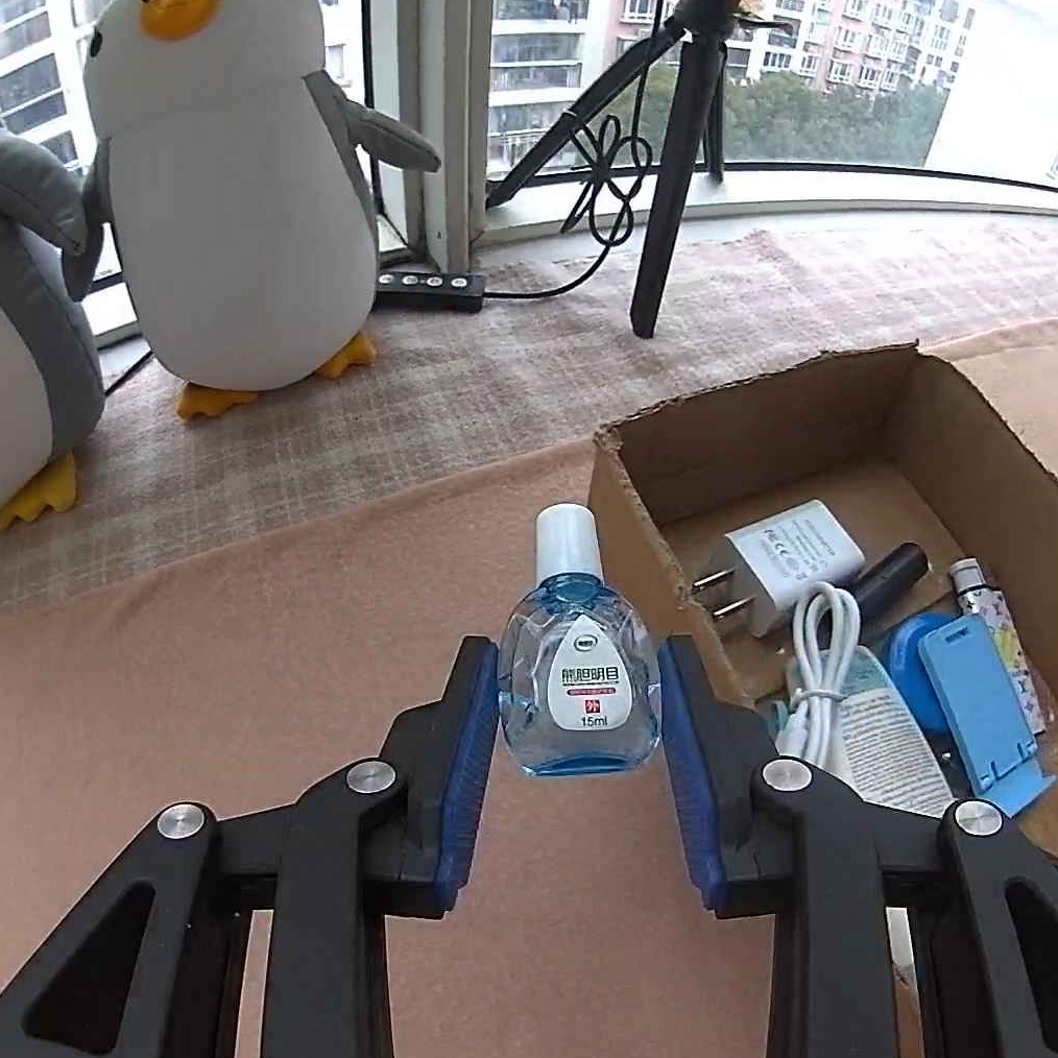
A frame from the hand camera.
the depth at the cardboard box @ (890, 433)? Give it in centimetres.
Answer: 26.2 cm
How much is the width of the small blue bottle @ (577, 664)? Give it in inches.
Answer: 1.0 in
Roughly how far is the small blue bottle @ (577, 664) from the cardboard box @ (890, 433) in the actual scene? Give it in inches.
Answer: 8.5 in
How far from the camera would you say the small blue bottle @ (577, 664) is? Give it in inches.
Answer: 4.2 in
